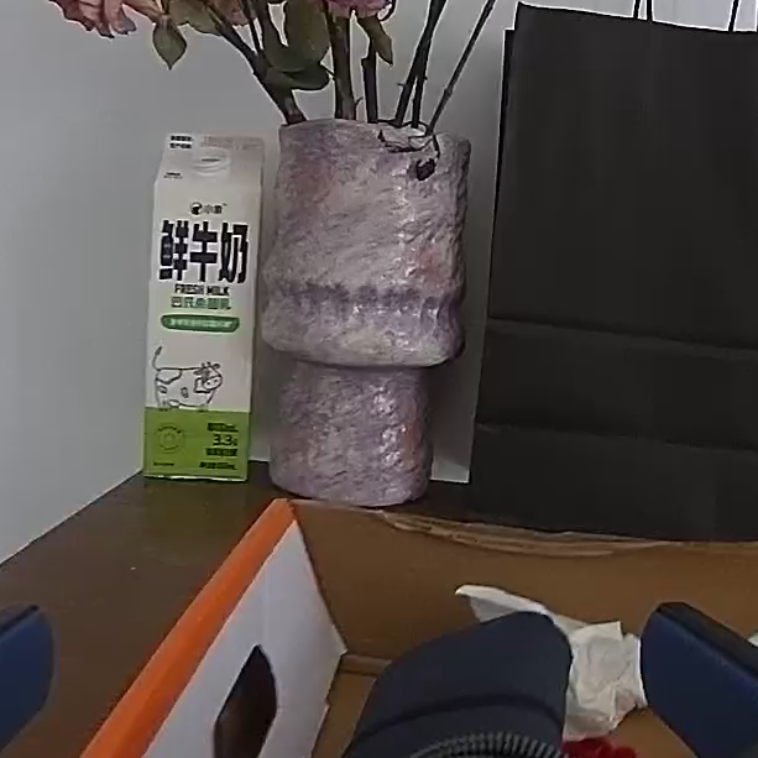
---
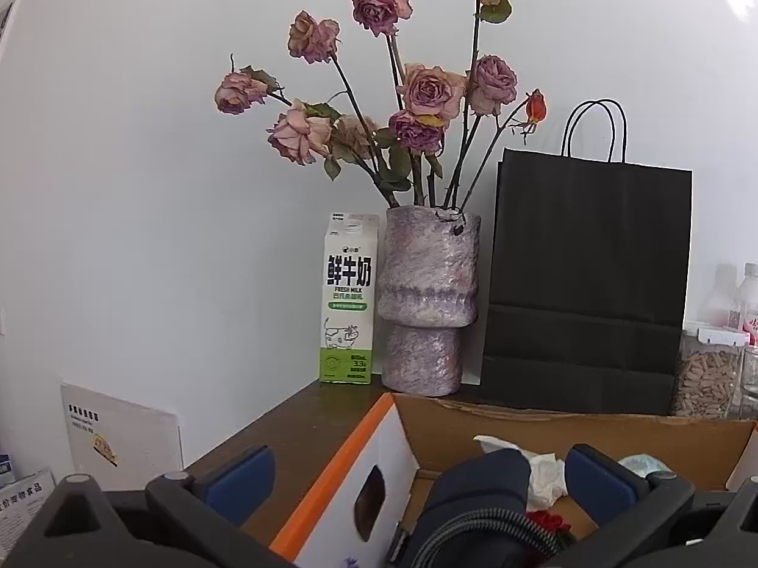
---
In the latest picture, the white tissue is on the right.
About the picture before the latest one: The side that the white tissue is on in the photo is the right.
